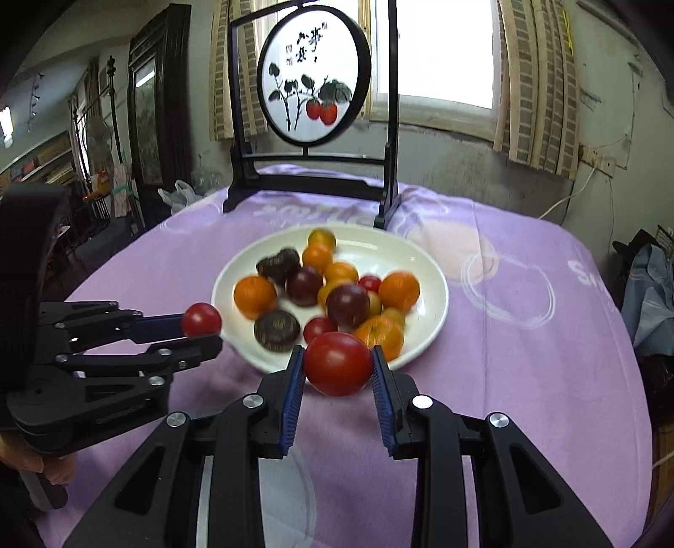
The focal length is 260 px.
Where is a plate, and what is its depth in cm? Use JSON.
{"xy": [375, 252], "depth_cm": 34.9}
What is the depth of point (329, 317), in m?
0.225
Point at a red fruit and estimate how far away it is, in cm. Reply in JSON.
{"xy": [328, 111], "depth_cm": 36.5}
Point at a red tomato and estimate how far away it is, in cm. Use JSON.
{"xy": [338, 360], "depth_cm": 10.7}
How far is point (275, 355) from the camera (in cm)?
22.5
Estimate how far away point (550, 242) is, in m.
0.368
